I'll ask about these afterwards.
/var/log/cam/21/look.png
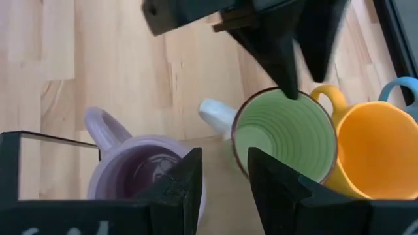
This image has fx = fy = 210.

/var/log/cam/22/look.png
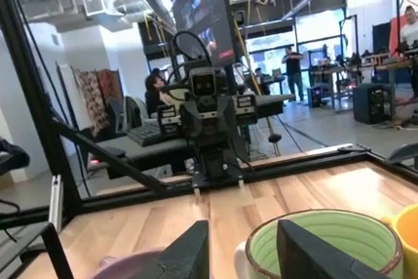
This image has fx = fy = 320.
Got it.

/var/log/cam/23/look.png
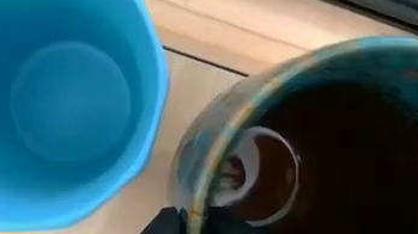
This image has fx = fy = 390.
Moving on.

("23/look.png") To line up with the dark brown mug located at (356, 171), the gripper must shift right.
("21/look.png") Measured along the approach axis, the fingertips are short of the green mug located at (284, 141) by 102 millimetres.
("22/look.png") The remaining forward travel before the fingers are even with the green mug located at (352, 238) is 78 millimetres.
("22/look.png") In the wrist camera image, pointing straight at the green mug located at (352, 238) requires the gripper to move down.
